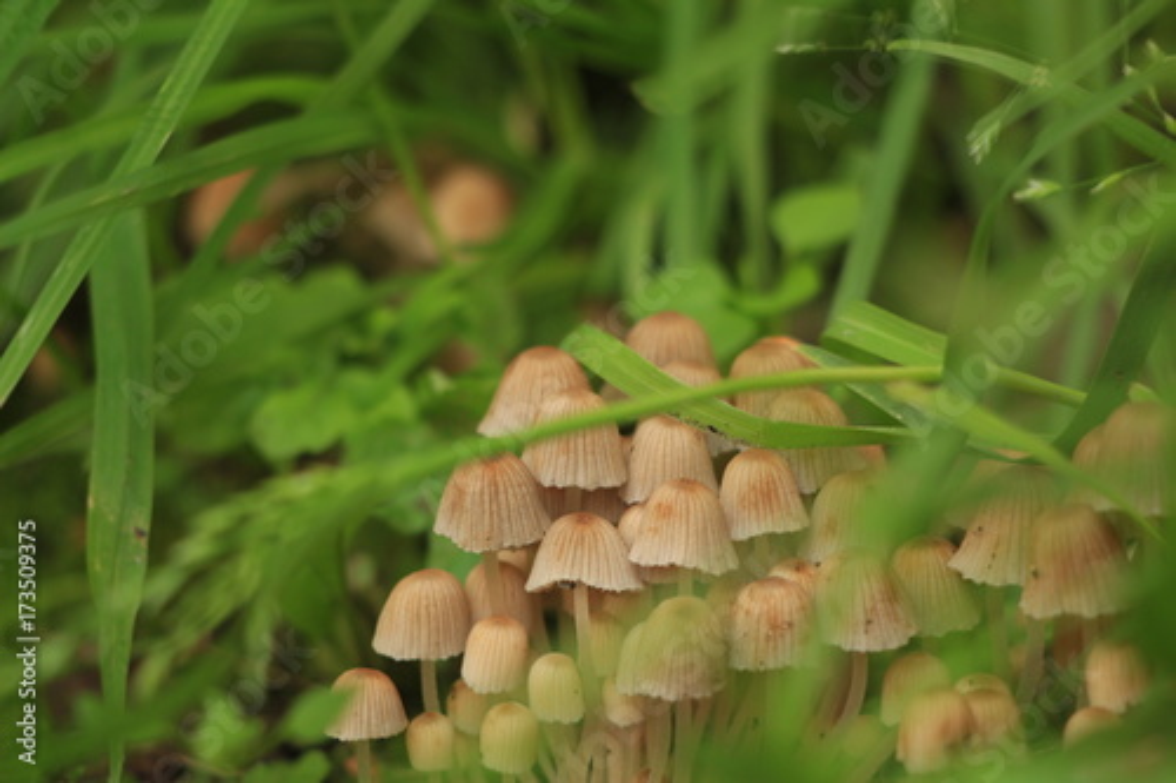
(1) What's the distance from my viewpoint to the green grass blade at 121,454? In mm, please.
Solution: 225 millimetres.
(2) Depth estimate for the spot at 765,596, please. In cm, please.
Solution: 19.4 centimetres.
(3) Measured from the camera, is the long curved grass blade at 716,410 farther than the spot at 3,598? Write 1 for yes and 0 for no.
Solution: 0
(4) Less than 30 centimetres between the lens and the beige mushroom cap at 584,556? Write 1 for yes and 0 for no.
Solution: 1
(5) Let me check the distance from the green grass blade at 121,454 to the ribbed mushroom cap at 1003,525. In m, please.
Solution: 0.090 metres.
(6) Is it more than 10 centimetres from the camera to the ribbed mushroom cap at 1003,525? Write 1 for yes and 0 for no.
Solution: 1
